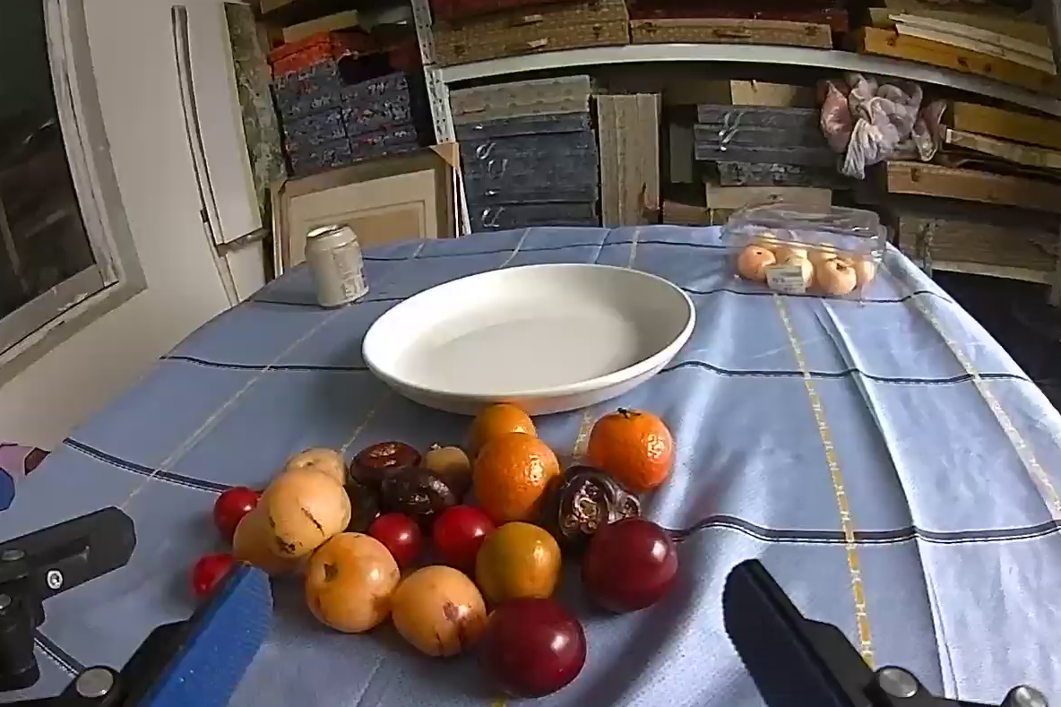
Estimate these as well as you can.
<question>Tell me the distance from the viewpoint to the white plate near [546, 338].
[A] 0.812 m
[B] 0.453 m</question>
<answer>B</answer>
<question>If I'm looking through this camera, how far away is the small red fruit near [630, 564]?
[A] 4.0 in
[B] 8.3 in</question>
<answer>B</answer>
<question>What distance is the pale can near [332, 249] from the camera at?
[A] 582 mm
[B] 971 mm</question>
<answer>A</answer>
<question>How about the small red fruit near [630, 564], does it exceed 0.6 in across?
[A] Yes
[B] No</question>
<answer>A</answer>
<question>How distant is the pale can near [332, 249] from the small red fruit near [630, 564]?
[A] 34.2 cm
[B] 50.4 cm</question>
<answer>B</answer>
